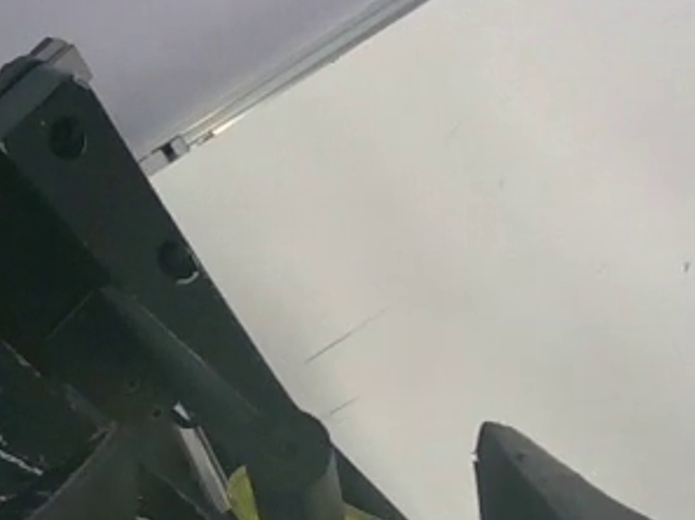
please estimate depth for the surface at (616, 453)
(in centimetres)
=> About 51 cm.
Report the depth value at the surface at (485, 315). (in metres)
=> It's about 0.57 m away.
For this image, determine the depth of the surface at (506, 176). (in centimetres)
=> Roughly 62 cm.
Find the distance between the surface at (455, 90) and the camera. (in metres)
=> 0.66 m from the camera.
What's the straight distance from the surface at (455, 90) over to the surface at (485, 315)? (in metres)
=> roughly 0.18 m
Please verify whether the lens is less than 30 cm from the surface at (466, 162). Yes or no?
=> No.
